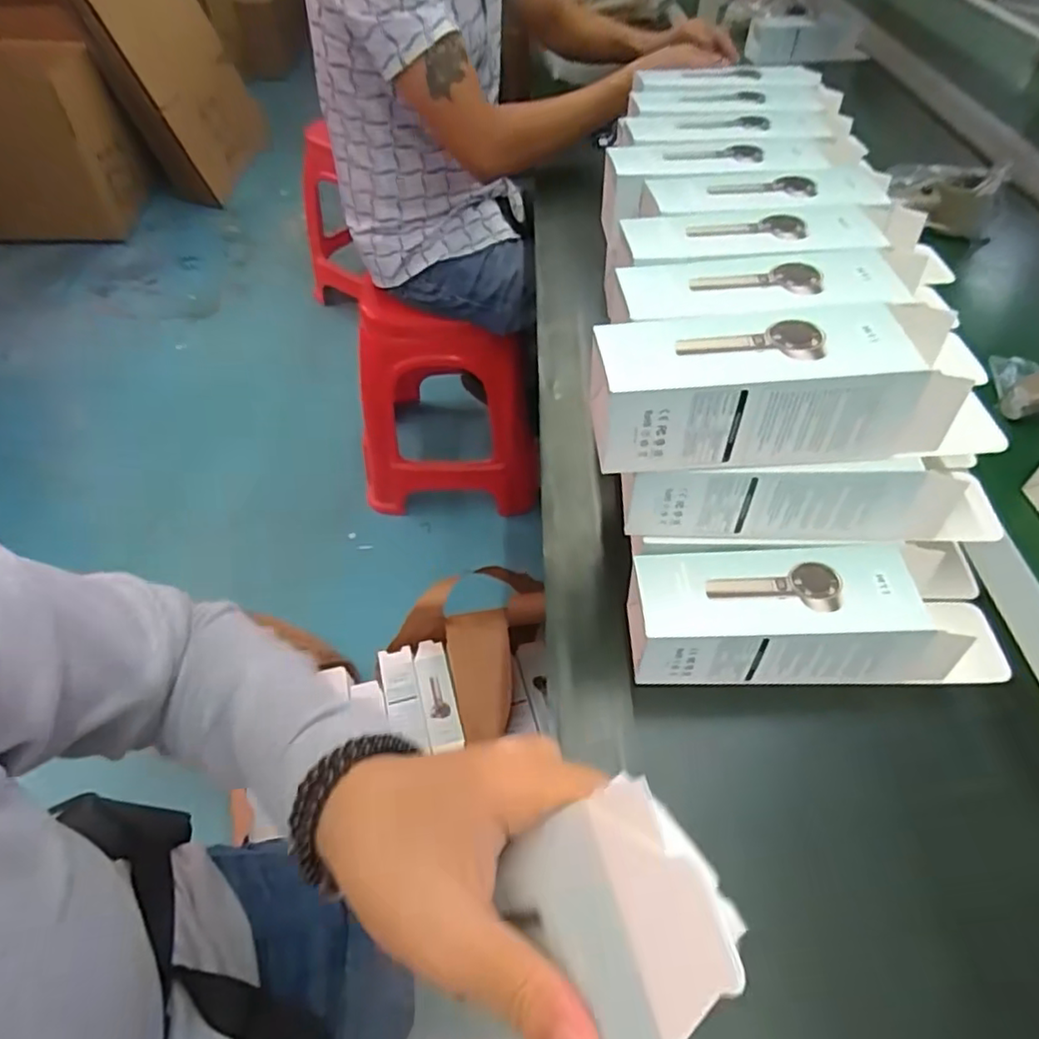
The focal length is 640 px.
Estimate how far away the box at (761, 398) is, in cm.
35.8
